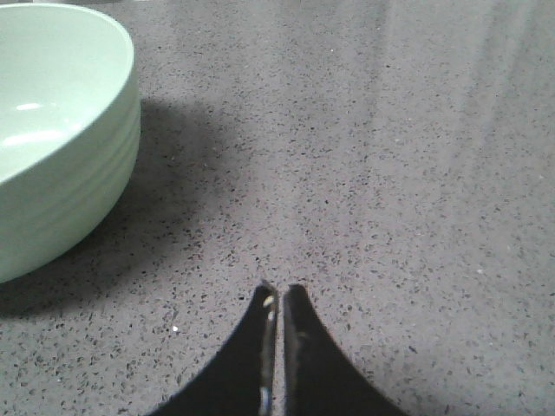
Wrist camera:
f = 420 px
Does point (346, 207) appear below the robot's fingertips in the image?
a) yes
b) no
b
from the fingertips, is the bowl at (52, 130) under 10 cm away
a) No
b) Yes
a
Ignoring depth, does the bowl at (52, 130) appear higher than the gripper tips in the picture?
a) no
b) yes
b
